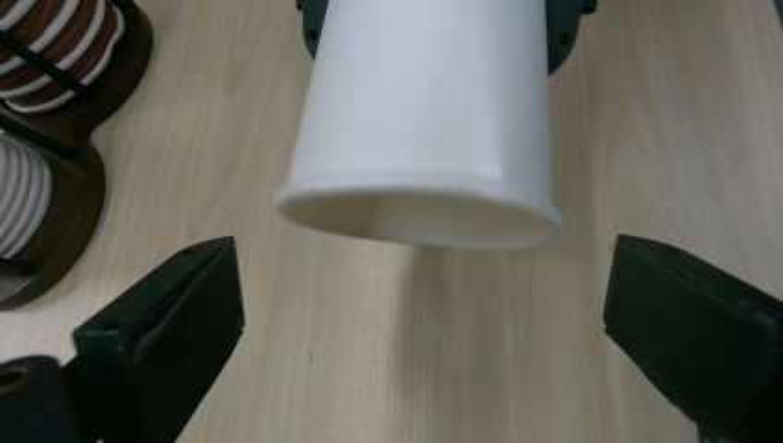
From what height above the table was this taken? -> 16.0 centimeters
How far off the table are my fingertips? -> 5.1 centimeters
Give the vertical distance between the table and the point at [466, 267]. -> 0.0 centimeters
